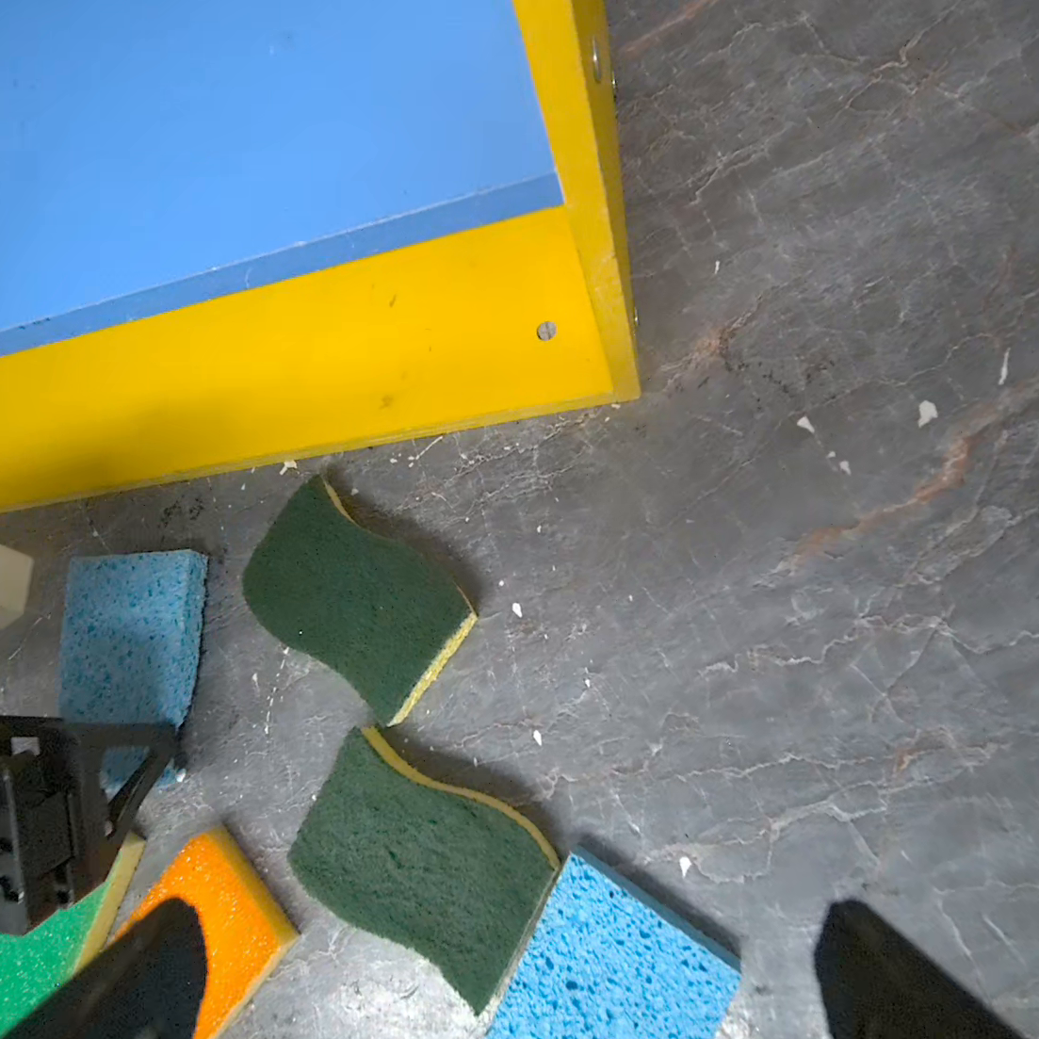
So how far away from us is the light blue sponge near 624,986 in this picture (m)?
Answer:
0.251
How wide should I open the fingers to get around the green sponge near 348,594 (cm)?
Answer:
6.6
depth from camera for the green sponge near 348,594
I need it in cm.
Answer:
30.5
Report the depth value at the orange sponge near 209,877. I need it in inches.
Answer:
12.1
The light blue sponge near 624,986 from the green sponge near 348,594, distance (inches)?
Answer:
7.7
